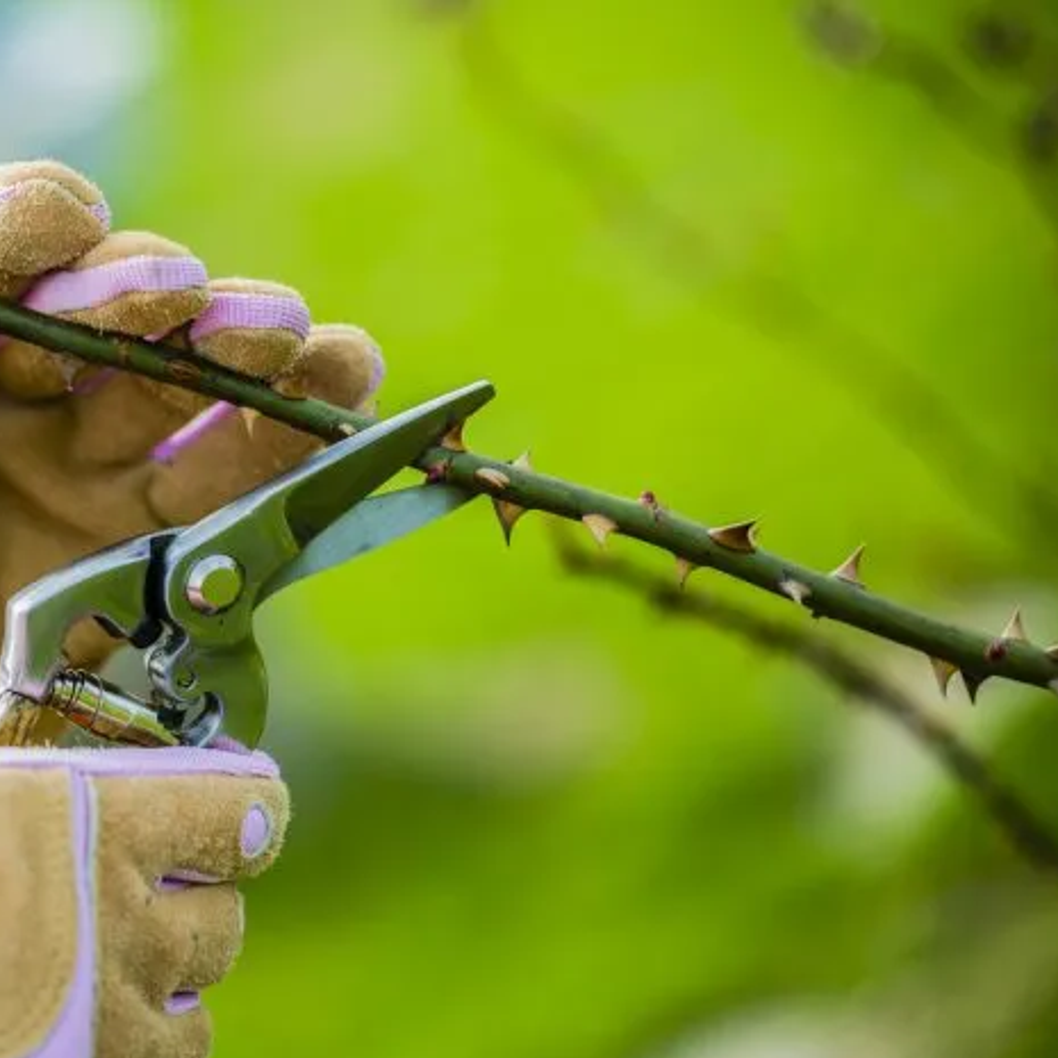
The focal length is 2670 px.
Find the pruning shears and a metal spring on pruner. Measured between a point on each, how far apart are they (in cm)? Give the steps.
Pruning shears: at (203, 597), depth ≈ 51.7 cm
Metal spring on pruner: at (105, 711), depth ≈ 50.5 cm
Difference across the image ≈ 2.8 cm
Depth difference = 51.7 - 50.5 = 1.2 cm
Total distance = sqrt(difference across the image^2 + depth difference^2) = sqrt(2.8^2 + 1.2^2) = 3.0 cm
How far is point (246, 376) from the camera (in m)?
0.56
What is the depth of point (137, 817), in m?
0.49
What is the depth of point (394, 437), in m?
0.54
